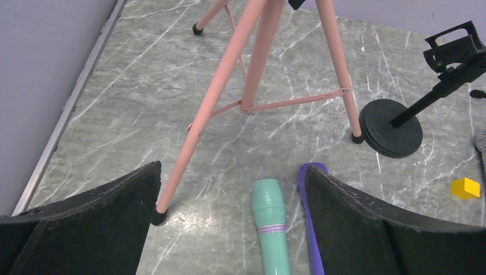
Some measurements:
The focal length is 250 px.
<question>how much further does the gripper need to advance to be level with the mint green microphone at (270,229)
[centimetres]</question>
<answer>3.0 centimetres</answer>
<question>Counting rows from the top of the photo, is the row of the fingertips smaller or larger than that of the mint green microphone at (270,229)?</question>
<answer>smaller</answer>
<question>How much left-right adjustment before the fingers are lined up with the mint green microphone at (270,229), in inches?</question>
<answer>1.7 inches right</answer>
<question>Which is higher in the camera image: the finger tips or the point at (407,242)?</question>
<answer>the finger tips</answer>
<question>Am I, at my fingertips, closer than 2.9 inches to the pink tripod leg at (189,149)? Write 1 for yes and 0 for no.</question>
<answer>0</answer>
